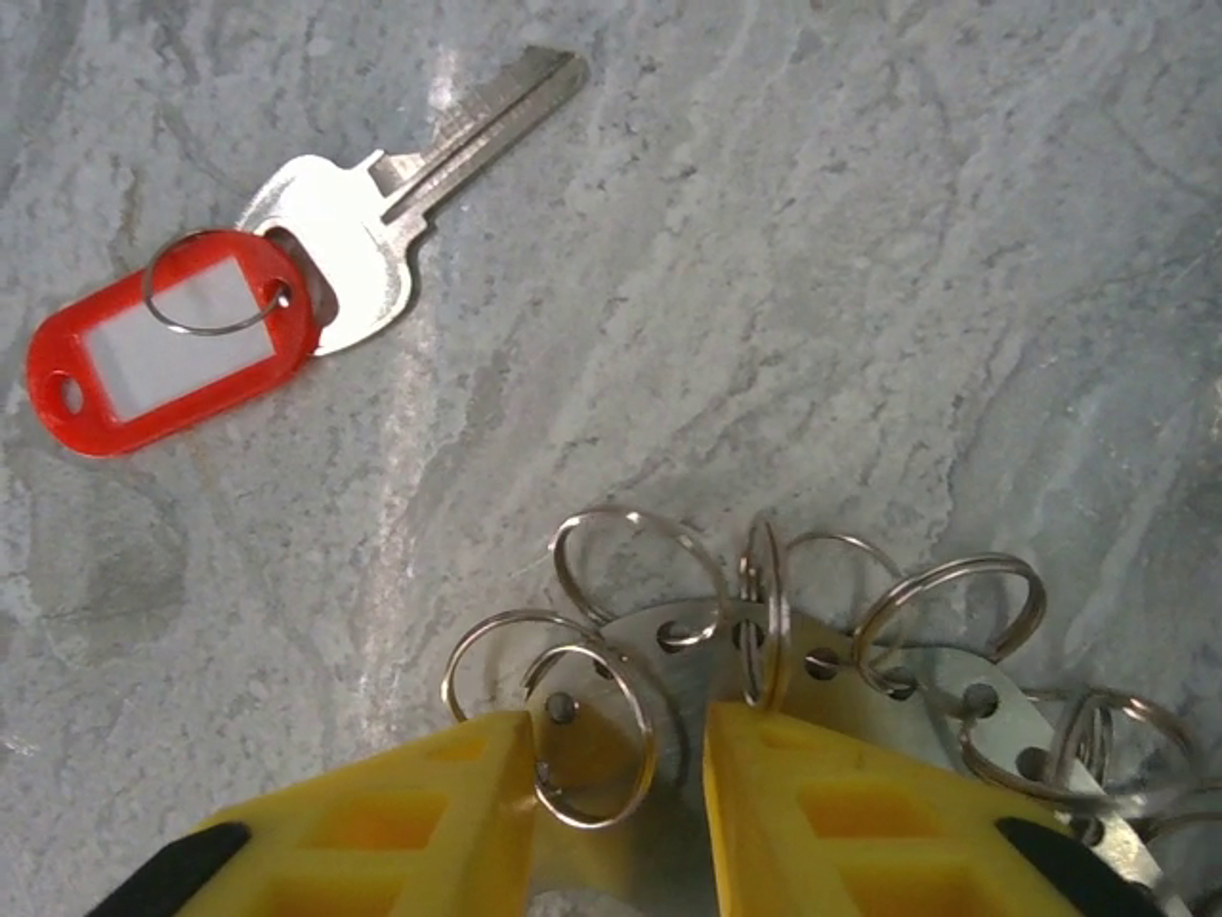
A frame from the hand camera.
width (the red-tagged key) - 2.2 cm
